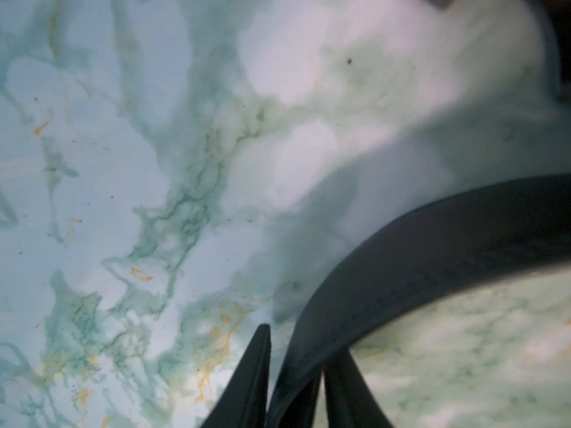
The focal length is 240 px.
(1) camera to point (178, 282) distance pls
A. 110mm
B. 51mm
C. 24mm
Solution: A. 110mm
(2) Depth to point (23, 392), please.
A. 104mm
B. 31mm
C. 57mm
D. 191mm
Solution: D. 191mm
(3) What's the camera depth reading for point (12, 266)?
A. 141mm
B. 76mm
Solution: A. 141mm
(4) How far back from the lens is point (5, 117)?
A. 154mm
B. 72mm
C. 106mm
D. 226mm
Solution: C. 106mm
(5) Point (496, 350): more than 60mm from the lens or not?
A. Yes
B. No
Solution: A. Yes
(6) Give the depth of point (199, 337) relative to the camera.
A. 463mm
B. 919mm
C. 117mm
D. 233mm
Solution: C. 117mm
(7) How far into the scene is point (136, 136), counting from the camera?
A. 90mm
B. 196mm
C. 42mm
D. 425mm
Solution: A. 90mm
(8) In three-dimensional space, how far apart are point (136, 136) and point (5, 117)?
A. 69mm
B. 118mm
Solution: A. 69mm
